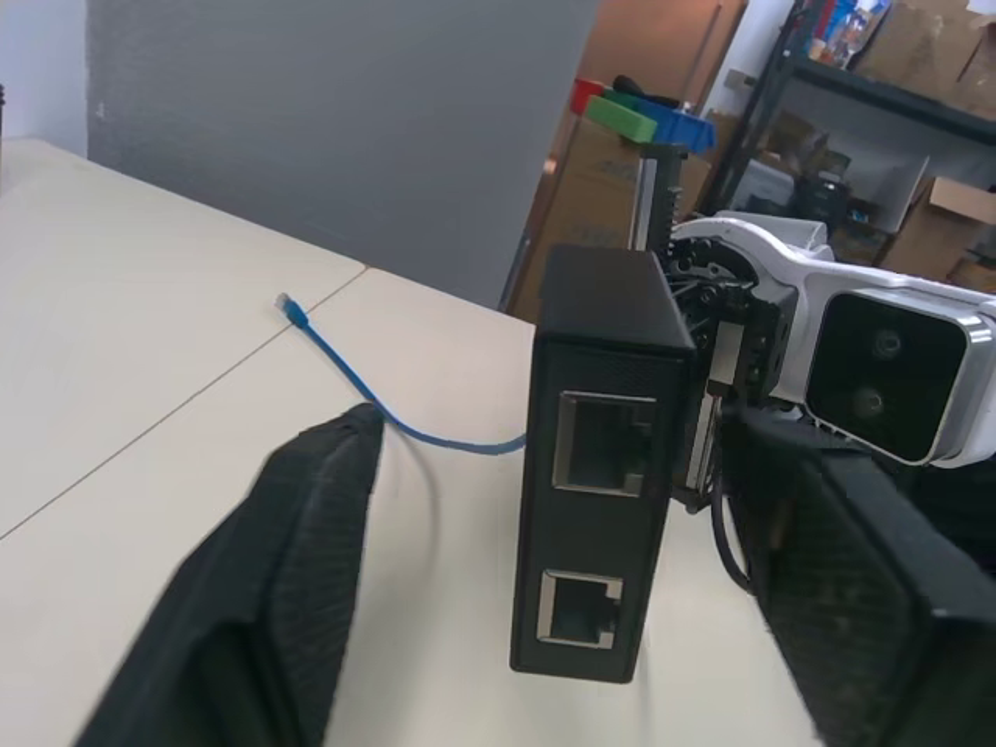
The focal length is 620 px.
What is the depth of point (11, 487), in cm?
26.5
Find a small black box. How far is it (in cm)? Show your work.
Position in the image: (613, 350)
Opposite edges: (526, 455), (670, 471)
Apparent size = sqrt((670 - 526)^2 + (471 - 455)^2) = 145 px
Actual size: about 2.2 cm
Depth = focal length * actual size / apparent size = 620 * 2.2 / 145 = 9.4 cm
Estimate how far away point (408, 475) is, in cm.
35.7
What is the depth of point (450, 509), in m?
0.34
